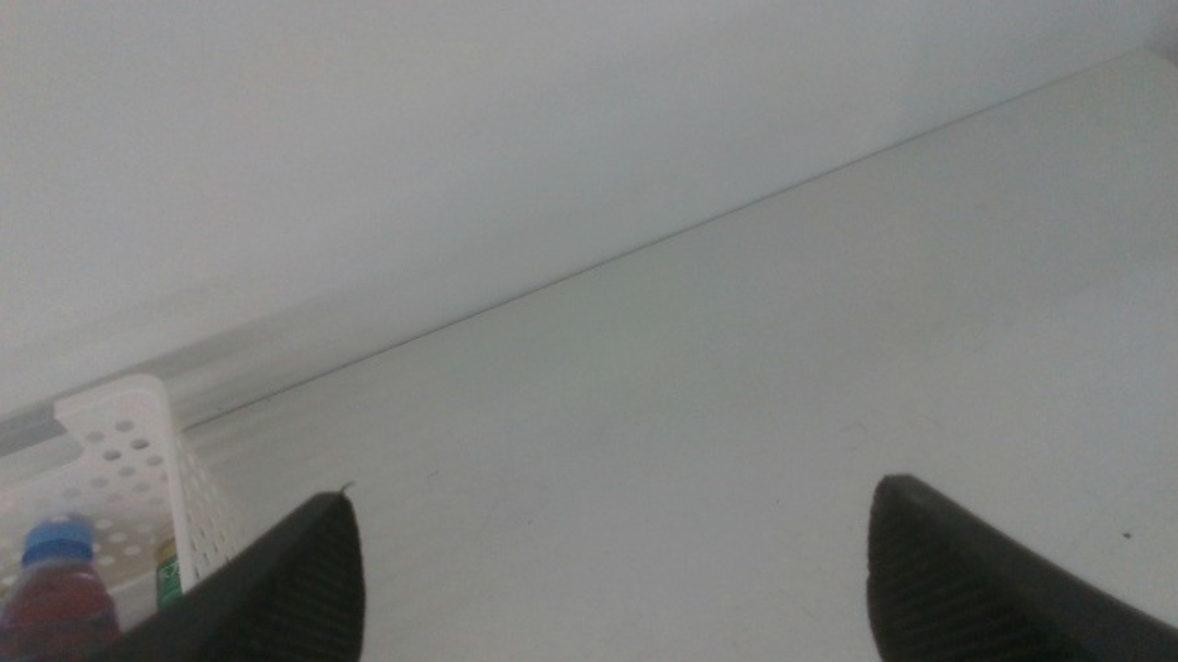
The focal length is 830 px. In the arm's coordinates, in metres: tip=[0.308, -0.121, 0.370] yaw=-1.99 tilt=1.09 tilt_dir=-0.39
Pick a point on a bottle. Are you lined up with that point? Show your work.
Bottle: pixel (59, 622)
Going straight down, the gripper lands: below the image
Offset right in the image: about -0.301 m
Offset up in the image: about 0.117 m
Image right, in the arm's axes = (cos(yaw), sin(yaw)) = (cos(-1.99), sin(-1.99)) = (-0.407, -0.913)
Image up, in the arm's axes = (-sin(yaw), cos(yaw)) = (0.913, -0.407)
Move = offset right * image right + offset up * image up = -0.301 * (-0.407, -0.913) + 0.117 * (0.913, -0.407) = (0.229, 0.227) m
Target = tip + move = (0.308, -0.121) + (0.229, 0.227) = (0.537, 0.106) m
Length of the move = sqrt(0.229^2 + 0.227^2) = 0.322 m
Lined up (within 0.02 m)? 0.322 >= 0.02, so no
